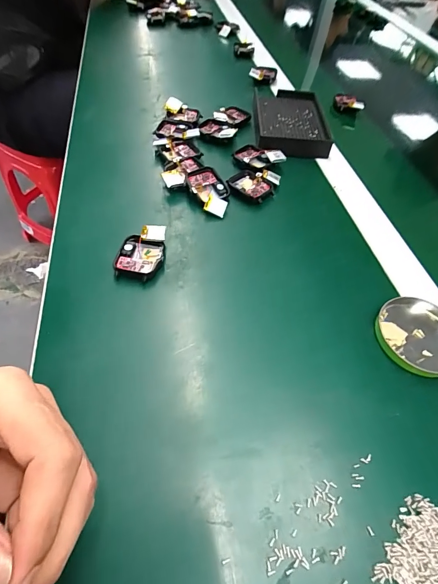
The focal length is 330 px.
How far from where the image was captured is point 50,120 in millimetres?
724

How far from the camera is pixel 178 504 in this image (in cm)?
18.4

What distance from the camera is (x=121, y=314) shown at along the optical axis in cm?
25.9

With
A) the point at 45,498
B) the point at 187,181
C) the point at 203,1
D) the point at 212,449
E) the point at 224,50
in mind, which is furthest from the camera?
the point at 203,1

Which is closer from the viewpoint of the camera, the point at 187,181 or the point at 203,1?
the point at 187,181

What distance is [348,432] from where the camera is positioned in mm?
214

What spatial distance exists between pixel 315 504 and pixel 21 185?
125.0cm

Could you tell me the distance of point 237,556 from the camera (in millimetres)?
172

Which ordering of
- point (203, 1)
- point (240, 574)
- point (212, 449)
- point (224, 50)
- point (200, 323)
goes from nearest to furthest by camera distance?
1. point (240, 574)
2. point (212, 449)
3. point (200, 323)
4. point (224, 50)
5. point (203, 1)

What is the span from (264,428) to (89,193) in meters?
0.30

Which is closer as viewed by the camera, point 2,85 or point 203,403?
point 203,403

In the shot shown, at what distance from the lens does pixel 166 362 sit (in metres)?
0.23

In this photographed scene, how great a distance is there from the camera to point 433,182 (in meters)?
1.16

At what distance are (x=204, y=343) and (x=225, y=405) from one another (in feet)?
0.16

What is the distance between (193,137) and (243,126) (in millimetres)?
87

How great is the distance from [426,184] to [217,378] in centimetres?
128.0

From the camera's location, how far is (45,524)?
0.361 feet

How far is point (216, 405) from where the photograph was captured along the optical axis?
0.714 ft

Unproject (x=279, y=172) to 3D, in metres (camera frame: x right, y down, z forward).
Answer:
(0.070, -0.138, 0.376)

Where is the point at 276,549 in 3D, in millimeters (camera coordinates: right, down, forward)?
(30, 138, 174)

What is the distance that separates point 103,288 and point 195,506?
17.3 cm

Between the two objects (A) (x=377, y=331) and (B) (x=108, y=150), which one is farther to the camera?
(B) (x=108, y=150)

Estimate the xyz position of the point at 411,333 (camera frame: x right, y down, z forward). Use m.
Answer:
(0.154, 0.033, 0.261)
